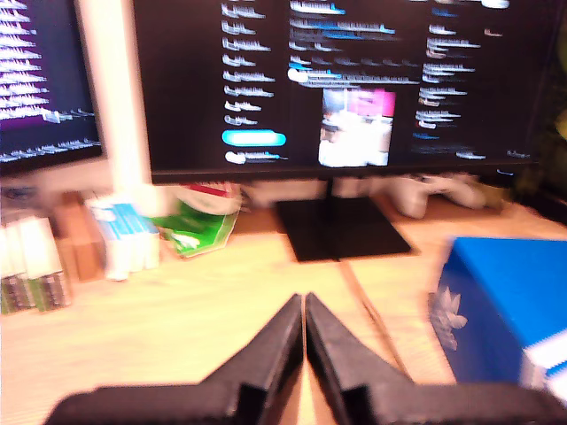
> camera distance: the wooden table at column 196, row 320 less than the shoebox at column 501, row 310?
no
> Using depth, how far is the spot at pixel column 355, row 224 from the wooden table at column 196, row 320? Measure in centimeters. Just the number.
30.7
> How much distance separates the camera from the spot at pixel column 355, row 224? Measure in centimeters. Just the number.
64.5
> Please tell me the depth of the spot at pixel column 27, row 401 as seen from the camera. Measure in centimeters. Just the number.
34.5
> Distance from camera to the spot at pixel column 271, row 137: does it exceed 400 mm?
yes
